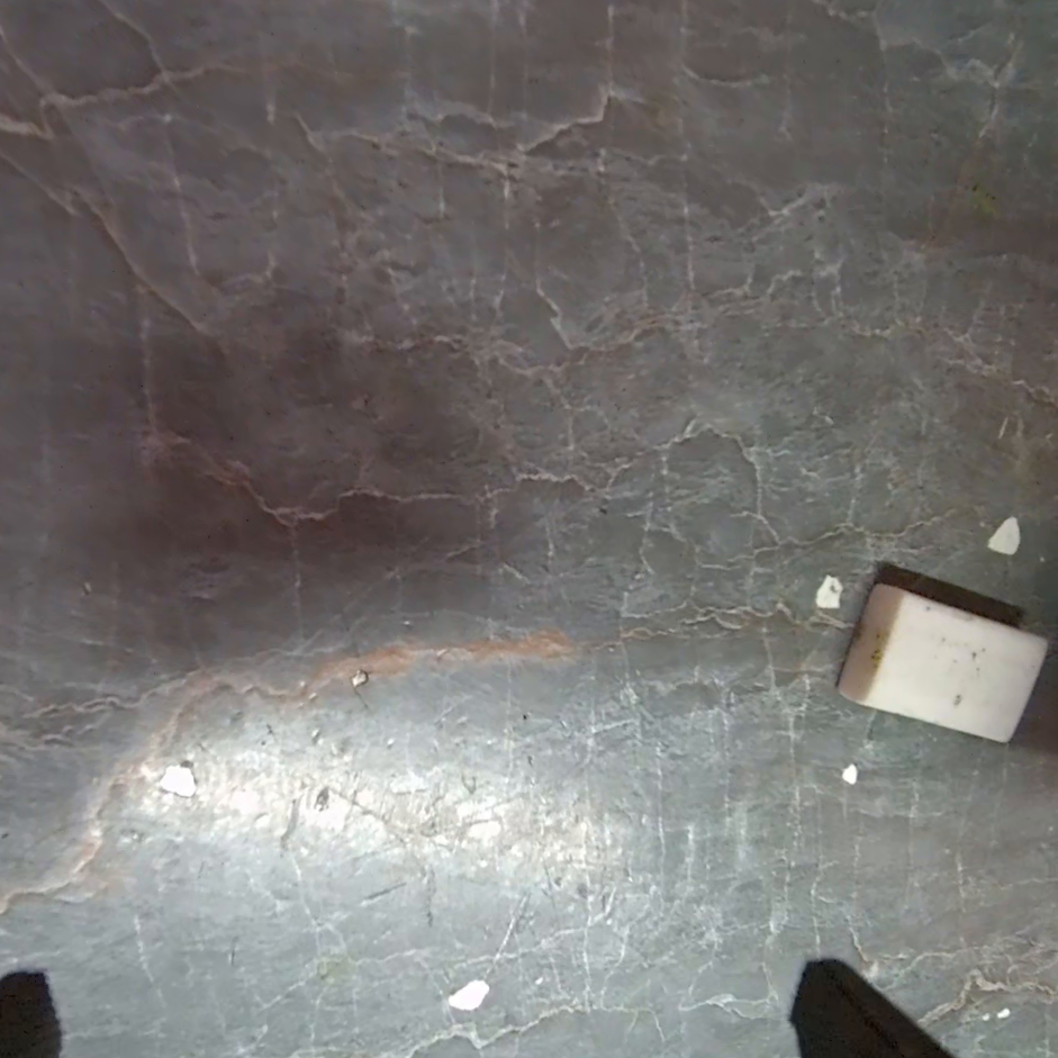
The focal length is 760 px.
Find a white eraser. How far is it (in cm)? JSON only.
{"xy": [939, 667], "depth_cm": 16.8}
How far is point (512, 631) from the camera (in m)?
0.154
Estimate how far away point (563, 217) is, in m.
0.140
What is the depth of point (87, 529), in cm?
13.2
